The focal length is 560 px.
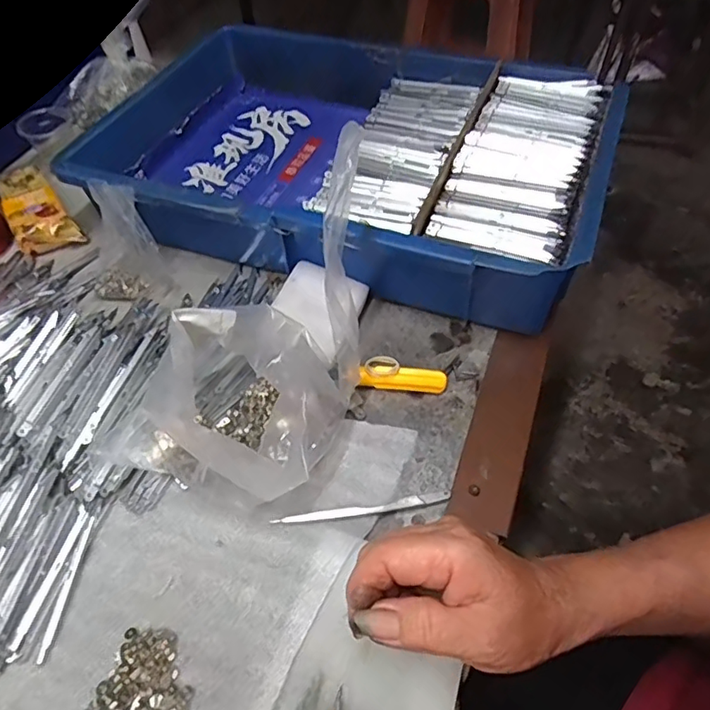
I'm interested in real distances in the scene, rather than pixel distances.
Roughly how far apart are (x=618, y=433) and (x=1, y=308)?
101.6 centimetres

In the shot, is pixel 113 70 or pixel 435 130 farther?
pixel 113 70

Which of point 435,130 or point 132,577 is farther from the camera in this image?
point 435,130

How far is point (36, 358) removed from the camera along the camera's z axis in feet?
1.28

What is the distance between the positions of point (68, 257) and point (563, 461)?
881mm

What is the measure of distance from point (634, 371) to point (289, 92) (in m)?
0.89

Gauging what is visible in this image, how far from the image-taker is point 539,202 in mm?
417

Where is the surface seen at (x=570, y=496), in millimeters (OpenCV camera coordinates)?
(382, 251, 999)

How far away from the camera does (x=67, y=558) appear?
1.072 feet

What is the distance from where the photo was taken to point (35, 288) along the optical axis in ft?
1.48

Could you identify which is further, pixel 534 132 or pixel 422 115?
pixel 422 115

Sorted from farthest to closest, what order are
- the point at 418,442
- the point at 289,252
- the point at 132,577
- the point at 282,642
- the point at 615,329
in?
the point at 615,329 → the point at 289,252 → the point at 418,442 → the point at 132,577 → the point at 282,642

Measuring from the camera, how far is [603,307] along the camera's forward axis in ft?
4.06

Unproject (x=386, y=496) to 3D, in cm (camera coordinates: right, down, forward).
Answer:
(2.0, 8.8, 35.1)

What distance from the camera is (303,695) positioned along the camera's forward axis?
0.918ft

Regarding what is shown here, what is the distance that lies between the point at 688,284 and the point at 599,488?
0.56 m

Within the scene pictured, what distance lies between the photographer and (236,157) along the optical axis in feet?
1.88

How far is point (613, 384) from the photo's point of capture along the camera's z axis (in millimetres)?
1127

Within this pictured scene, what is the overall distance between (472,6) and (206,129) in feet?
3.55

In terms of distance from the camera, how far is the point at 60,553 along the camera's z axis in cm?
32.7

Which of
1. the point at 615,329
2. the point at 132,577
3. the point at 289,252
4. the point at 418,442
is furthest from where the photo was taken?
the point at 615,329

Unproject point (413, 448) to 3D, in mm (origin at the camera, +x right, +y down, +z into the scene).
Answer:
(38, 61, 370)

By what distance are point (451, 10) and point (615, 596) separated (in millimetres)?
1476
